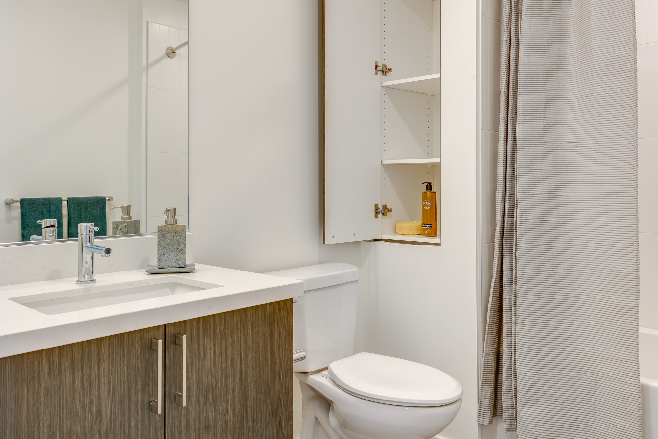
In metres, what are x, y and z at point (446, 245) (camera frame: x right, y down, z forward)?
(0.44, 0.10, 1.73)

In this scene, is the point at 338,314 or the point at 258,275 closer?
the point at 258,275

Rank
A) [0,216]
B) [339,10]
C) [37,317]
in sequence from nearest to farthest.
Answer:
1. [37,317]
2. [0,216]
3. [339,10]

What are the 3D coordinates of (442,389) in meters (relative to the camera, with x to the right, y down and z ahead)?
(0.34, 0.50, 1.38)

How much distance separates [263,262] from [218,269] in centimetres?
36

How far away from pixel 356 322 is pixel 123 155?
111 centimetres

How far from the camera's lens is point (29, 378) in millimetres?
736

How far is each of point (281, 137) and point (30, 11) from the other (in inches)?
33.4

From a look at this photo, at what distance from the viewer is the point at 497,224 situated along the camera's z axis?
1.60 metres

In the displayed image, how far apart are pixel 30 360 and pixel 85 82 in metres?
0.76

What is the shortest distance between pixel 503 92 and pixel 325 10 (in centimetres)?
73

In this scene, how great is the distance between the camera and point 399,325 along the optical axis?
1896 mm

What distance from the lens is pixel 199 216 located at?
1.49 metres

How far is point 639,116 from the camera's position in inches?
71.6

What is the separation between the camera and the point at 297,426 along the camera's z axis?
1829 mm

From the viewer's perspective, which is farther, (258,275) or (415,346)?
(415,346)

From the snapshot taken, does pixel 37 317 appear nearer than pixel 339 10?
Yes

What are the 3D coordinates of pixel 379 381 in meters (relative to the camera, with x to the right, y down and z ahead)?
(0.16, 0.51, 1.47)

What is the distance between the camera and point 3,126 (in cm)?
108

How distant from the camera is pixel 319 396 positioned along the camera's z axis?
5.26 ft

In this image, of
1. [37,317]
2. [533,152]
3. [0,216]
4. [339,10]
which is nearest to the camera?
[37,317]

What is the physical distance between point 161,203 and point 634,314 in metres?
1.37

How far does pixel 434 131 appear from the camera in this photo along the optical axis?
88.5 inches
